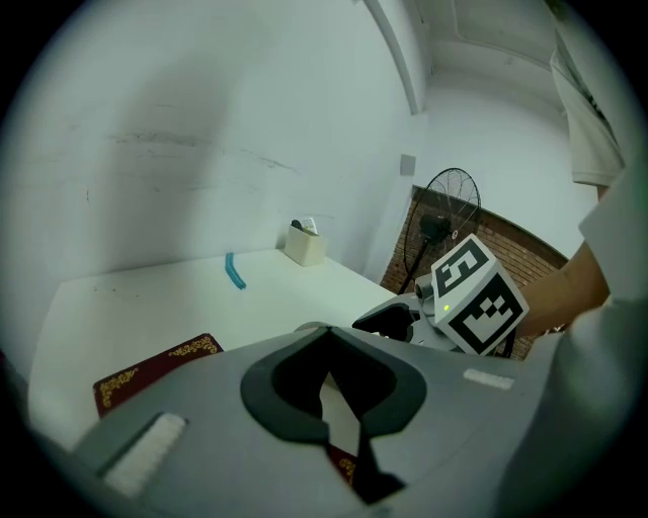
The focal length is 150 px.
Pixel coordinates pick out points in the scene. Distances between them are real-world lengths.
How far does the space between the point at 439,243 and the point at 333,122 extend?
0.94 metres

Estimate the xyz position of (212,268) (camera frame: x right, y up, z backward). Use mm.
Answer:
(-273, -27, -318)

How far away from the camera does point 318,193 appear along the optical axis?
59.3cm

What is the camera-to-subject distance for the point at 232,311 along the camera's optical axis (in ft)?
0.78

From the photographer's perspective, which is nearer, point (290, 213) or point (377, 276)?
point (290, 213)

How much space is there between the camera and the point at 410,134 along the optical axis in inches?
45.83

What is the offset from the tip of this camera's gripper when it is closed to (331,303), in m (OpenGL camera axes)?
(0.006, -0.054, -0.240)

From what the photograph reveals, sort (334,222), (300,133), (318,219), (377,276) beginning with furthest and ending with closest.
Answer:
(377,276) → (334,222) → (318,219) → (300,133)

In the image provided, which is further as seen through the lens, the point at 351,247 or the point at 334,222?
the point at 351,247

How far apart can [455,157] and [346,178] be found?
1319 millimetres

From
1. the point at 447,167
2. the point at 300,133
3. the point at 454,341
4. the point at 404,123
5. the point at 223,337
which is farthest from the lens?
the point at 447,167

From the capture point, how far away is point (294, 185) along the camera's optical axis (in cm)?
48.5

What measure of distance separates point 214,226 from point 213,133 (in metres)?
0.22

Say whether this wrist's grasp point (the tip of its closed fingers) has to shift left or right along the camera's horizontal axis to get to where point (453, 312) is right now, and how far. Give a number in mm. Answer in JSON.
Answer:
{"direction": "right", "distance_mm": 78}

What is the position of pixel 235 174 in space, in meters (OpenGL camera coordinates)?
(-0.226, 0.209, -0.323)

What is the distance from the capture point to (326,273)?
47.5cm

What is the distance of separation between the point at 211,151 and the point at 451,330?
0.48 metres

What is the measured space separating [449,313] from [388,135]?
1.22 m

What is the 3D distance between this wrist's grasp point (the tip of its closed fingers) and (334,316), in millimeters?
212

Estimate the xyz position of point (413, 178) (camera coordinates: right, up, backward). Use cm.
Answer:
(87.1, 78.5, -129.4)

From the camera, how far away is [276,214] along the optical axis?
1.584 ft

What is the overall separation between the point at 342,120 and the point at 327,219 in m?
0.44

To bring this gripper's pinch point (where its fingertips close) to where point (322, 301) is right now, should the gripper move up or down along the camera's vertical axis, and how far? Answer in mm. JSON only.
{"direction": "down", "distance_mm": 49}

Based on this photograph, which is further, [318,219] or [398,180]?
[398,180]

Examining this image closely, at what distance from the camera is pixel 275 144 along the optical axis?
1.193ft

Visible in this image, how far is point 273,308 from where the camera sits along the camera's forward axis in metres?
0.28

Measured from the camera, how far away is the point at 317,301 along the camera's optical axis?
1.109 ft
